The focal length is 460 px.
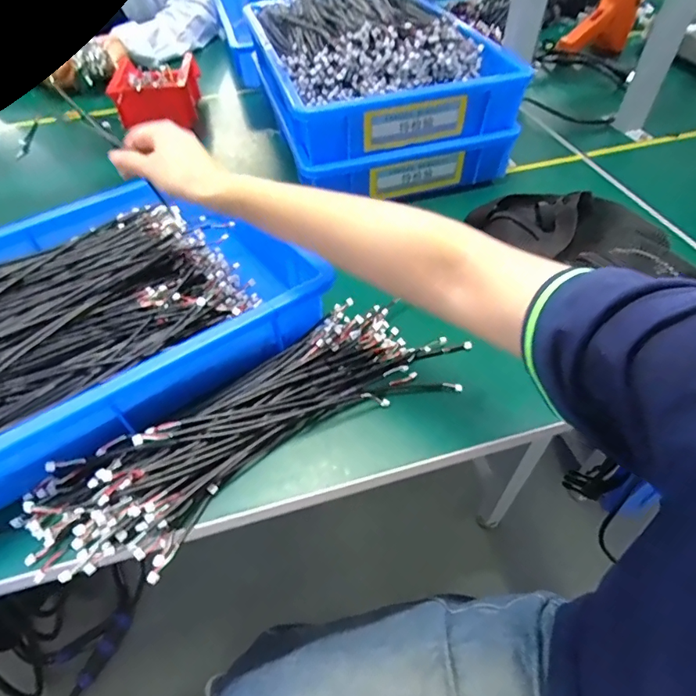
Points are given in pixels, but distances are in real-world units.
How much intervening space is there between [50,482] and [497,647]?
444 mm

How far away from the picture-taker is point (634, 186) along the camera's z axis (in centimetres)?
67.8

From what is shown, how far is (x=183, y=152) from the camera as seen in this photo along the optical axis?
395mm

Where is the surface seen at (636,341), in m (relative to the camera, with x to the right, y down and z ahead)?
(0.135, -0.003, 0.216)

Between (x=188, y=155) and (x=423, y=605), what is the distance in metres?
0.519

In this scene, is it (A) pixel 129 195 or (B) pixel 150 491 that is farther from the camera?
(A) pixel 129 195

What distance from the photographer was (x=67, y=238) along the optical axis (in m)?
0.518

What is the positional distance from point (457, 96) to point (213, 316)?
382 mm

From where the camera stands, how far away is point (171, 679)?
935mm

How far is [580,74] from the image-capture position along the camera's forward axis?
2.804 feet

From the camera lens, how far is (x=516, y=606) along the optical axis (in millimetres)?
499

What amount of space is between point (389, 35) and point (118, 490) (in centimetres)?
58.5

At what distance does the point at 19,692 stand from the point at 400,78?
1113 mm

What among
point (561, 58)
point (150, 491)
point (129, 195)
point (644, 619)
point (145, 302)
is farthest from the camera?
point (561, 58)

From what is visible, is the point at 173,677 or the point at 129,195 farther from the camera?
the point at 173,677

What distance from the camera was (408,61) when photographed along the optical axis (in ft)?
1.882

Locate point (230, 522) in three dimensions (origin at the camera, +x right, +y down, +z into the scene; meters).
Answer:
(-0.092, 0.136, 0.361)

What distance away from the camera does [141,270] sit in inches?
18.57

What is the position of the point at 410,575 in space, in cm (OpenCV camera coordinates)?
(16.2, 59.4, 120.1)

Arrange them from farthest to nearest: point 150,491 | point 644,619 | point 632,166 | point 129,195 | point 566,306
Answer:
point 632,166, point 129,195, point 150,491, point 644,619, point 566,306

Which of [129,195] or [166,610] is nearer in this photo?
[129,195]

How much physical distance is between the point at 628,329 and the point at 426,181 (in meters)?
0.448

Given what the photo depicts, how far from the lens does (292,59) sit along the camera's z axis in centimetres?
57.9
